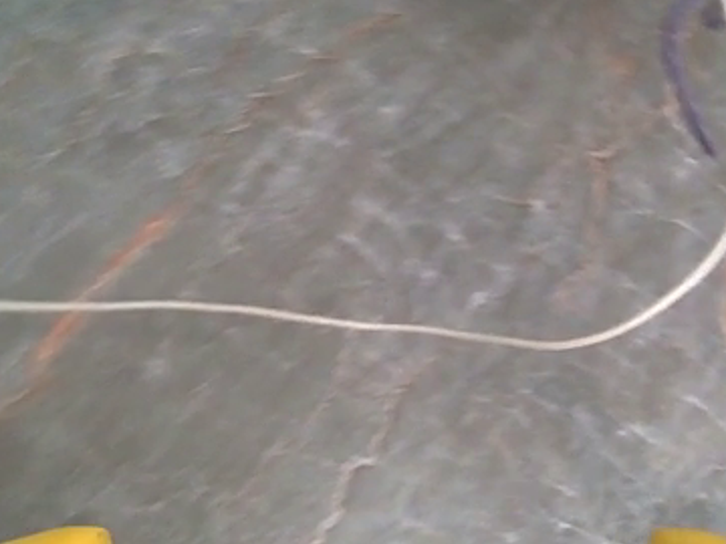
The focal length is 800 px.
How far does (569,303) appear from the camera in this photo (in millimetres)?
257

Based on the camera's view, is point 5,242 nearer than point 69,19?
Yes

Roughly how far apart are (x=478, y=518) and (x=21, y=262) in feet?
0.460

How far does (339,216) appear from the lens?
237 mm

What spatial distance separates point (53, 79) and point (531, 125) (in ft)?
0.510

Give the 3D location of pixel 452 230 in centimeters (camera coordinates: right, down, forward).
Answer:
(2.8, -1.3, 25.0)

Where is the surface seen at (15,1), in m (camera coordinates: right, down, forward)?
(-0.098, -0.076, 0.222)

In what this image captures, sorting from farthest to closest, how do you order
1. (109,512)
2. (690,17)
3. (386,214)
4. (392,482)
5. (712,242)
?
(690,17) → (712,242) → (386,214) → (392,482) → (109,512)

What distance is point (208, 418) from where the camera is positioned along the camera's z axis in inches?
8.04

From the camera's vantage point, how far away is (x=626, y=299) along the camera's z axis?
26.6 cm

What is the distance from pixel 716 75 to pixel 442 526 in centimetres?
22.1

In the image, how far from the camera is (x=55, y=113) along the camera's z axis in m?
0.216

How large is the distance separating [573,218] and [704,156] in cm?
7.4

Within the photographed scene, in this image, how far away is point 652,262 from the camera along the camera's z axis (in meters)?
0.276

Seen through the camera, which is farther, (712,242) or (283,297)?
(712,242)

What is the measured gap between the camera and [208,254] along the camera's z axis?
218 millimetres

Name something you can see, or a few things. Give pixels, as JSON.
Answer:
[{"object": "loose whitish wire", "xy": [236, 311]}]

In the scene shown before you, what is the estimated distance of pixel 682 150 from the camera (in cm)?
30.1
